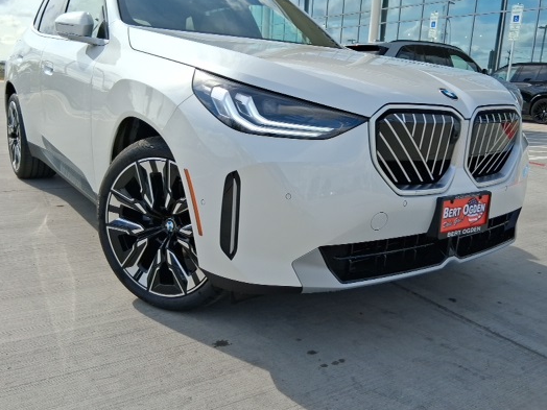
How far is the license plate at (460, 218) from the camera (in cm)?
195.6
